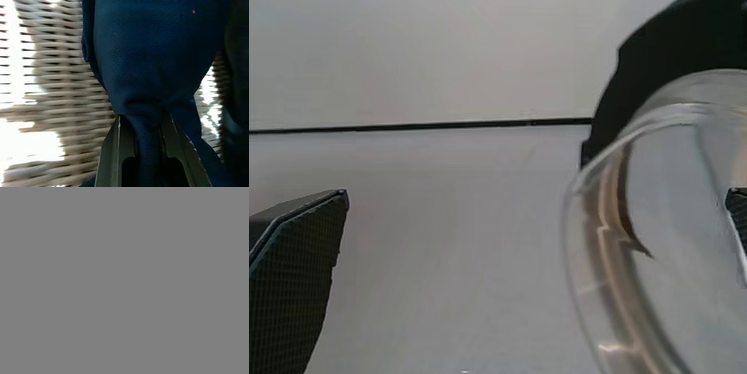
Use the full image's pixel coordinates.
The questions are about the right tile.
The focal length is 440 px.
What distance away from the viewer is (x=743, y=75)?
242 mm

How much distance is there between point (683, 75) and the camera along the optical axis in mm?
281

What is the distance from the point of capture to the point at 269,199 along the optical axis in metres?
1.47

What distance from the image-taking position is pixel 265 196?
149.2cm

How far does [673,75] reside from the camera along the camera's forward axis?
287mm

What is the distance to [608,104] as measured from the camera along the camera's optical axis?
35.9 centimetres

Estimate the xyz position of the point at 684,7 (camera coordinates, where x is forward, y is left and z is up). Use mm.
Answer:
(260, -113, 109)

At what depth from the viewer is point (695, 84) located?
27.0 centimetres

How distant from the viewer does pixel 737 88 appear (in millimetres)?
243

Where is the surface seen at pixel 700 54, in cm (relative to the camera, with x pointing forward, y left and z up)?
(26.4, -12.3, 8.1)

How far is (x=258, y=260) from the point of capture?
7.4 centimetres
